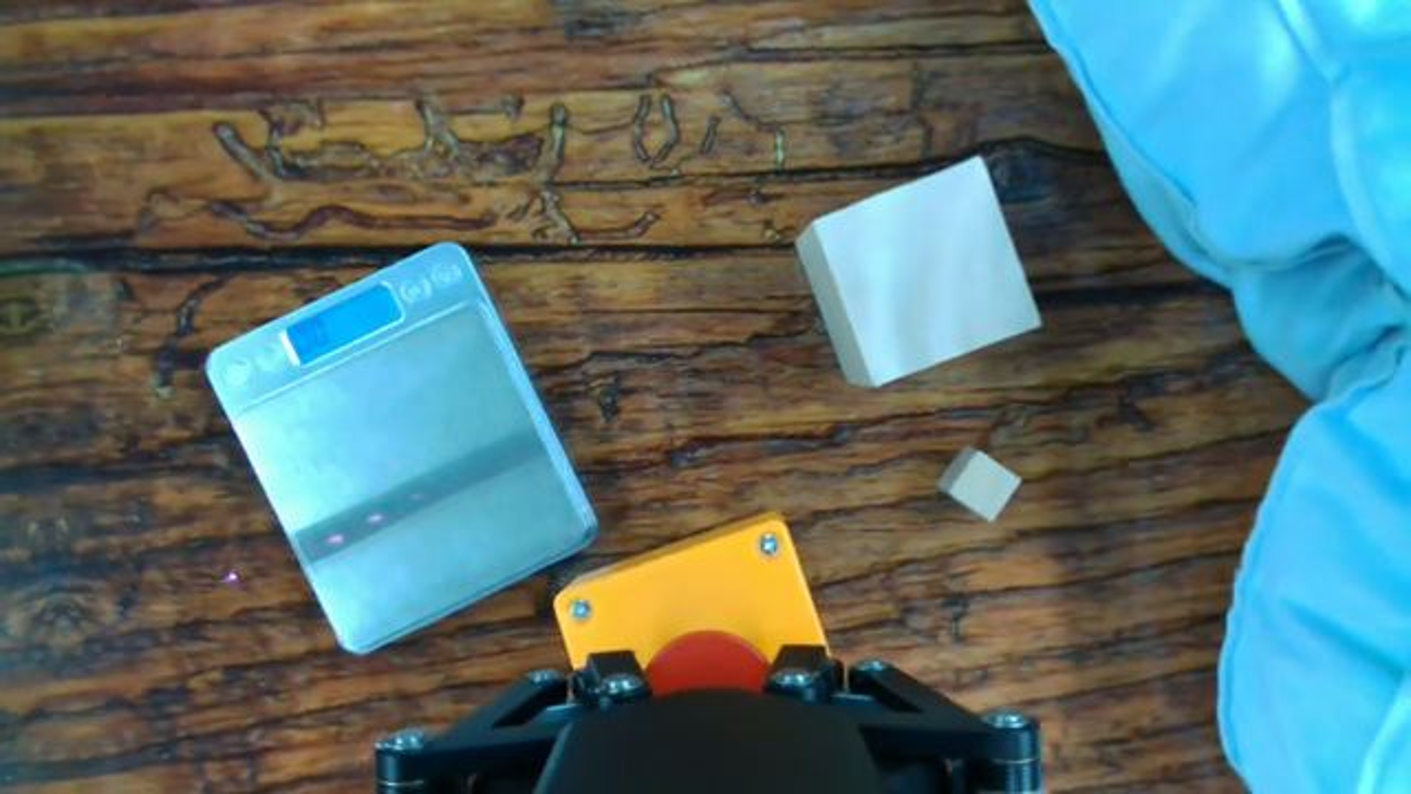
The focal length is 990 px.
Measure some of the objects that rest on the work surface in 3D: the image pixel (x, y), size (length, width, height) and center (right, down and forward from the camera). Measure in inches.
small wooden cube: [977, 481], [0.9, 0.8, 0.8], [4.1, 1.3, 15.0] in

